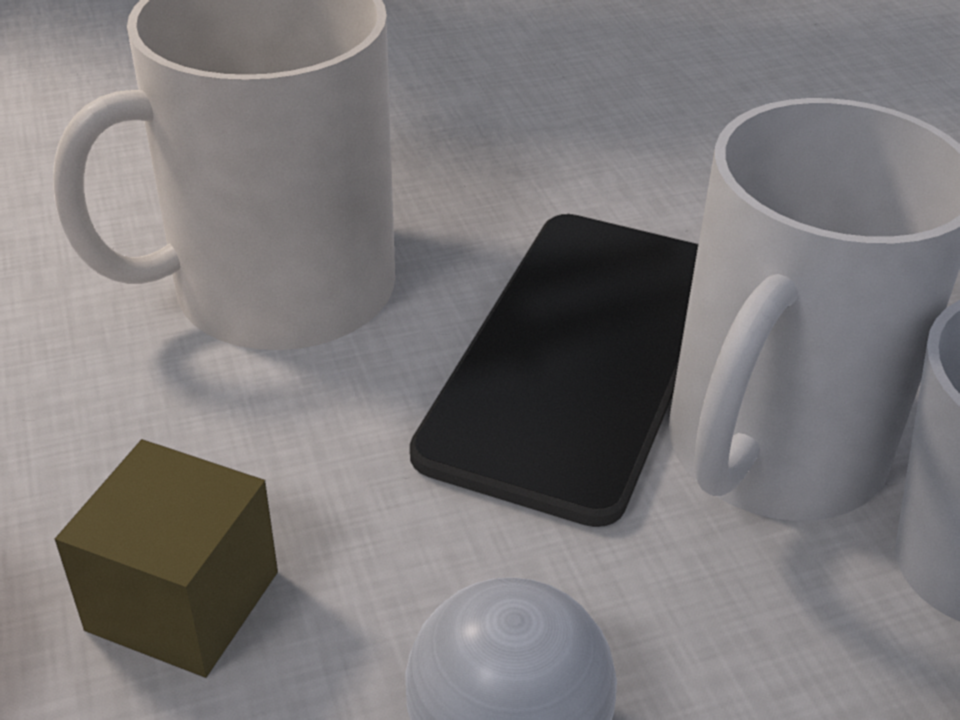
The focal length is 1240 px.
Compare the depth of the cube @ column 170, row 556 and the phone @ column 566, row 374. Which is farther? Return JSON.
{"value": "phone"}
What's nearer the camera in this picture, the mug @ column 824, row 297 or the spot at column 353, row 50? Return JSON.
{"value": "mug @ column 824, row 297"}
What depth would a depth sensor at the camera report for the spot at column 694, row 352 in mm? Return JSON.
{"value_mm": 393}
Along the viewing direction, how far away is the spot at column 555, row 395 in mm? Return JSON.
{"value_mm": 434}
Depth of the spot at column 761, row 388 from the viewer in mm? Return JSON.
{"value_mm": 372}
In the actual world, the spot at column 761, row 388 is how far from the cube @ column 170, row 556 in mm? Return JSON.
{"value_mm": 178}
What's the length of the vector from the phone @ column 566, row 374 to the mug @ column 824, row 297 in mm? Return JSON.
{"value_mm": 120}
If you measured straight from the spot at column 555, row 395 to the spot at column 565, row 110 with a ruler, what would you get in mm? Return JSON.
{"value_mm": 210}
